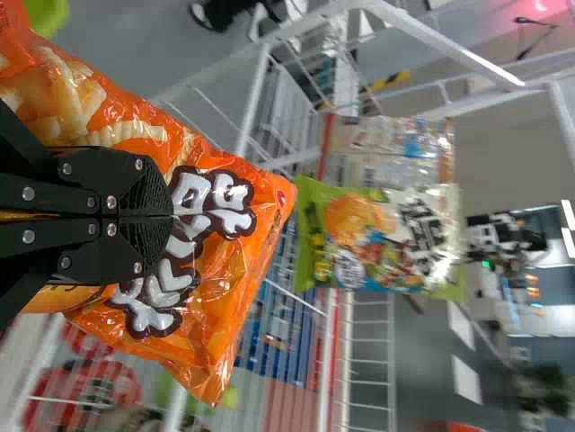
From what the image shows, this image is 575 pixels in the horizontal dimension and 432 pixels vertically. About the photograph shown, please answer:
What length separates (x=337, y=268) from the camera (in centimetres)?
46.2

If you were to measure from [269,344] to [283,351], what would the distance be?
0.077 ft

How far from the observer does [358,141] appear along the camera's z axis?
584 millimetres

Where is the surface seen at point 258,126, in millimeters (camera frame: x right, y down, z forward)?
(-216, -571, 2312)

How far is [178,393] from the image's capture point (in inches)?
11.36

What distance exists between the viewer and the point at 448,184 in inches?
19.79

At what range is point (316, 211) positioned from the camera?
0.485 meters

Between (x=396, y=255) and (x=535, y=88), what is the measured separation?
33.2 cm

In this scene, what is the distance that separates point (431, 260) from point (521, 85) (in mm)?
300

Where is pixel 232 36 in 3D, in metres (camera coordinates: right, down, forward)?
(-0.375, -1.125, 2.229)

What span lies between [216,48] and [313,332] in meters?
1.976

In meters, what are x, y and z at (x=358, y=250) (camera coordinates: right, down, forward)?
(0.088, 0.048, 0.466)

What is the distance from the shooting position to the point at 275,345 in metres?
0.541

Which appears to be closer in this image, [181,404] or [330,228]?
[181,404]

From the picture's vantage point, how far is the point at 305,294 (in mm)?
544

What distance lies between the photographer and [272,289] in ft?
1.750

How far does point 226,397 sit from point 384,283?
0.938 ft

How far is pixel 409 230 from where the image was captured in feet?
1.553

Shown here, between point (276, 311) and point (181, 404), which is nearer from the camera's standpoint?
point (181, 404)

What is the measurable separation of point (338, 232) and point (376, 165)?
14.9 cm
